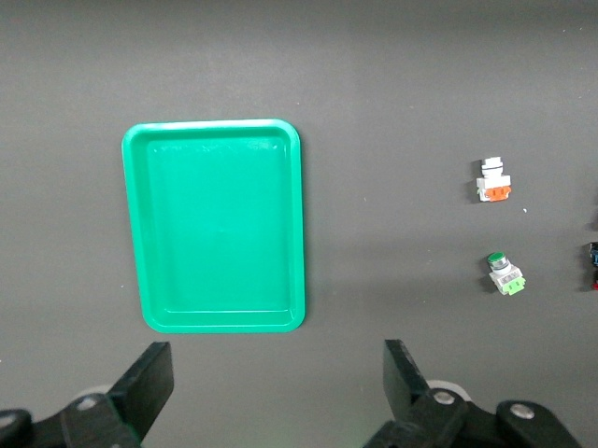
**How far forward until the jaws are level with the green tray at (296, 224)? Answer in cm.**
38.3 cm

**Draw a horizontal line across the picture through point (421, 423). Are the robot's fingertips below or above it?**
above

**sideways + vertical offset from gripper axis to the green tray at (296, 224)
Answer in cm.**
0.2 cm to the right; 3.4 cm up

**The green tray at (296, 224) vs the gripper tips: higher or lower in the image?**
higher

